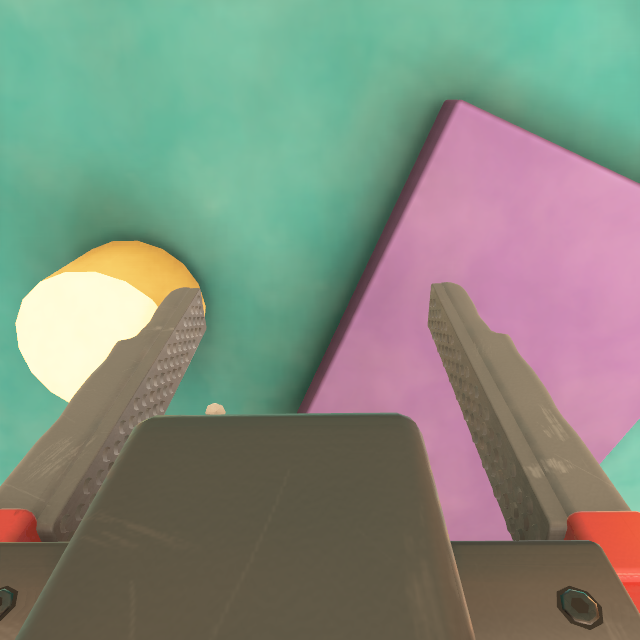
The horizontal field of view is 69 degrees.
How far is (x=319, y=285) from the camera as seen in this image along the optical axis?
0.24m

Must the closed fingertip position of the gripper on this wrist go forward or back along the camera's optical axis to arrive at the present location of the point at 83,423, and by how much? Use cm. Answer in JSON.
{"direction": "back", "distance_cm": 6.9}

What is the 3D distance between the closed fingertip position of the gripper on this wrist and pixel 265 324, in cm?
8.6

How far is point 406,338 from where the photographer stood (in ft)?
0.73

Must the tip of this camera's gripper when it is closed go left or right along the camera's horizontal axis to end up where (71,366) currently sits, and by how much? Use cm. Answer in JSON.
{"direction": "left", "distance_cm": 10.4}

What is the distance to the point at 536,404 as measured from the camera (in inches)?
3.98

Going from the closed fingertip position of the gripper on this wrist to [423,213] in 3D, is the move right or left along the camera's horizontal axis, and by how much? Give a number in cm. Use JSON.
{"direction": "right", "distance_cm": 4.5}

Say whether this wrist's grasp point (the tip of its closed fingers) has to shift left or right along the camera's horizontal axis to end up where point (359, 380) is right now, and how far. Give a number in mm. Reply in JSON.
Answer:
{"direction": "right", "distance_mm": 21}

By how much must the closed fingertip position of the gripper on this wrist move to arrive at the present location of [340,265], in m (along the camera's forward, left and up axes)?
(0.066, -0.012, 0.022)

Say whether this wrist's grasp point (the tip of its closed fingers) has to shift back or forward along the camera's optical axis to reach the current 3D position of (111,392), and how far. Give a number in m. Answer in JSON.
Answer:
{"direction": "back", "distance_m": 0.060}

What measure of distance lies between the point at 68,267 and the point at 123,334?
0.124 feet

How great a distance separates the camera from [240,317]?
248 millimetres

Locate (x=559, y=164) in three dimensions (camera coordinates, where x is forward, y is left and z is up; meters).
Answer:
(0.188, -0.096, 0.063)

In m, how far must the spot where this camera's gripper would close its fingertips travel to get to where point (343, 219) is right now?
0.07

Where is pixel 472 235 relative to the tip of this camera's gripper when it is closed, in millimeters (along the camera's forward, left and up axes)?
(33, -67, 32)

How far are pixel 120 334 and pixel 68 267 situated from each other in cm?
3.7

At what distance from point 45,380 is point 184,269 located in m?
0.08

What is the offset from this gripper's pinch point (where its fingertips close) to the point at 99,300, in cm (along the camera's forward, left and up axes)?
(1.9, 8.7, 0.3)

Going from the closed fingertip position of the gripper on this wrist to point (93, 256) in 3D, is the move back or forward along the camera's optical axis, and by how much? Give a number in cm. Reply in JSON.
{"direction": "forward", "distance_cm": 3.6}

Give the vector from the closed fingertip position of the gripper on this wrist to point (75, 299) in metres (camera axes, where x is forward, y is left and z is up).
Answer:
(0.019, 0.096, 0.003)
